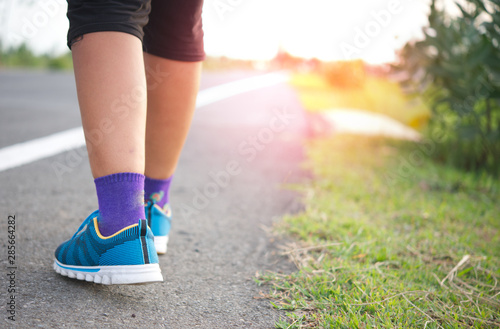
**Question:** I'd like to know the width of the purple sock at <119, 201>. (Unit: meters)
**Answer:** 0.077 metres

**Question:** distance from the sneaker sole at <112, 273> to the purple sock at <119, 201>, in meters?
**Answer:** 0.114 metres

